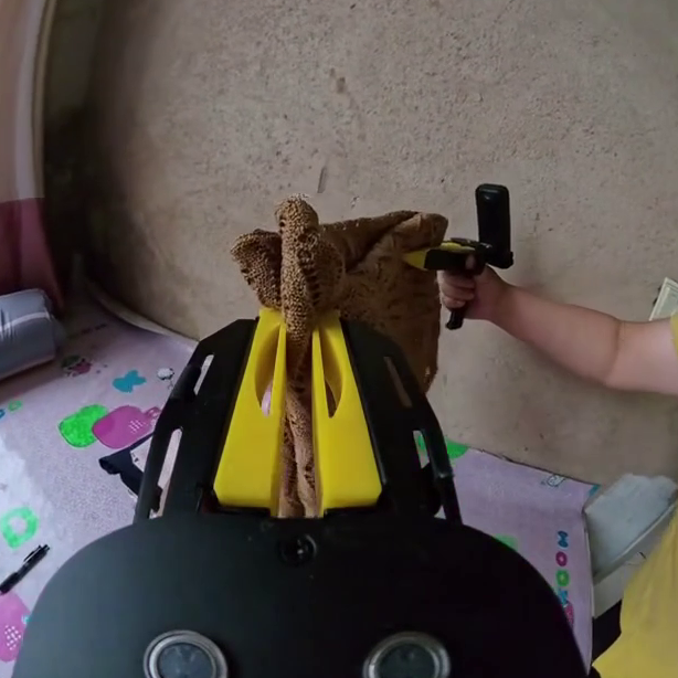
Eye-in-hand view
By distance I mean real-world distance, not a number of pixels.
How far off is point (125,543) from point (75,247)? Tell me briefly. The distance separating point (75,247) and point (125,543) is roughly 177.3 cm.
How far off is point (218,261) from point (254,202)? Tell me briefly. The distance separating point (254,202) and point (218,261) is roughly 23.9 cm.
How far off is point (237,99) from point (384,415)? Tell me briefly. The distance separating point (384,415) and point (237,99) is roughly 98.4 cm.
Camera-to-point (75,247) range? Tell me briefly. From the lens, point (75,247) is about 116.7 cm away.
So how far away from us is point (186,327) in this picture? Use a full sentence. In this image, the depth of point (186,327) is roughly 110.3 cm.
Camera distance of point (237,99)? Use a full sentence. The distance from the camera to point (237,99) comes out to 70.0 cm.
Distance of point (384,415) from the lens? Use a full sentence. Seen from the camera, point (384,415) lies at a depth of 8.4 cm.
